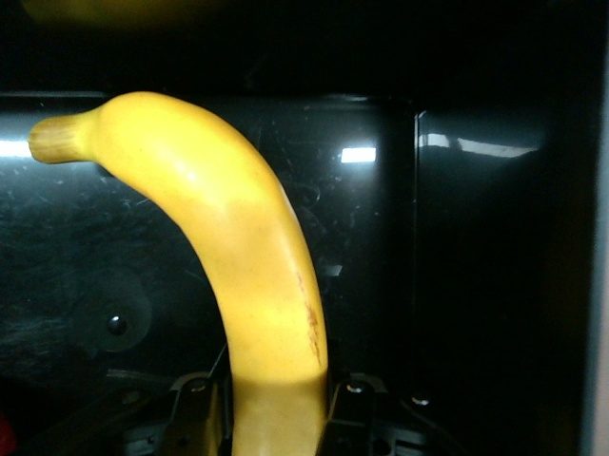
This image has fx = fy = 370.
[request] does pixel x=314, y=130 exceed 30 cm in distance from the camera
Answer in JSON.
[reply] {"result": false}
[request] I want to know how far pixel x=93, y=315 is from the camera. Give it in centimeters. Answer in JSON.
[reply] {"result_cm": 17.6}
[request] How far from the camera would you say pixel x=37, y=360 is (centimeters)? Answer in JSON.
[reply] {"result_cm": 17.6}
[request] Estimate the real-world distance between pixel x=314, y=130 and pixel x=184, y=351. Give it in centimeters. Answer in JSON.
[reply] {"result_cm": 12.5}
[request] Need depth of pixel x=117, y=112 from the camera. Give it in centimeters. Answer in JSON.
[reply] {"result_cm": 11.2}
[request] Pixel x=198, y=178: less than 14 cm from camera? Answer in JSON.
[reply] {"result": true}
